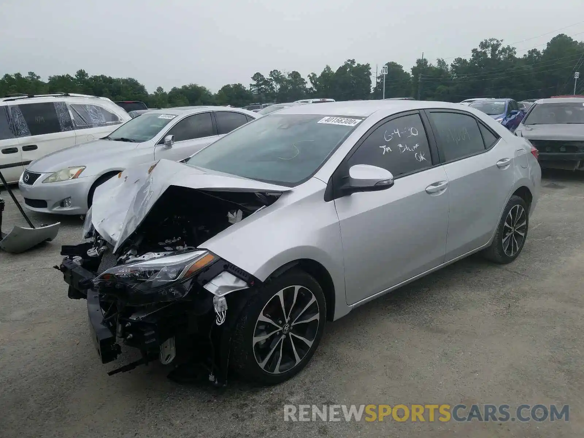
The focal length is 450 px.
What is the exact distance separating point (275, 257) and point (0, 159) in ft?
25.3

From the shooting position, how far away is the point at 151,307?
2332 mm

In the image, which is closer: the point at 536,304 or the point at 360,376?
the point at 360,376

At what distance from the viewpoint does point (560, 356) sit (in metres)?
3.03

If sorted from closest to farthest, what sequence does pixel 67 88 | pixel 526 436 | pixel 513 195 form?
pixel 526 436, pixel 513 195, pixel 67 88

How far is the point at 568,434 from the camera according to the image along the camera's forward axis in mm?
2355

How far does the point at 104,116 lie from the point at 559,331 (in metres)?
8.63

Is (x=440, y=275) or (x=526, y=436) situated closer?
(x=526, y=436)

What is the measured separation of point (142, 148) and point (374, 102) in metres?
3.89

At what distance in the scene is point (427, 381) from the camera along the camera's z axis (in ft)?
9.13

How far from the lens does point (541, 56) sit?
6950cm

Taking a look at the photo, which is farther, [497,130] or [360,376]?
[497,130]

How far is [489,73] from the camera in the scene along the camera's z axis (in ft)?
222

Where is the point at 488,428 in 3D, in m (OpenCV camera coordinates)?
(1.05, 1.12, 2.41)

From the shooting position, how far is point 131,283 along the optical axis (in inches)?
89.4

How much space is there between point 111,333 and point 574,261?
14.8 feet

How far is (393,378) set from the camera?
282 centimetres

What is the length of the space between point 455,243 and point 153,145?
14.9 ft

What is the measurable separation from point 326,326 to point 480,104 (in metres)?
14.0

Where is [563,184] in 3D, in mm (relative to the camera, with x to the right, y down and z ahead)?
(5145, -662, 8594)

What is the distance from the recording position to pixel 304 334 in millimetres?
2816

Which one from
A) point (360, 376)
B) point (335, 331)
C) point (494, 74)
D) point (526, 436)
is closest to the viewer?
point (526, 436)

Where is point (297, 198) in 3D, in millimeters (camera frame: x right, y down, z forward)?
(34, -123, 2750)
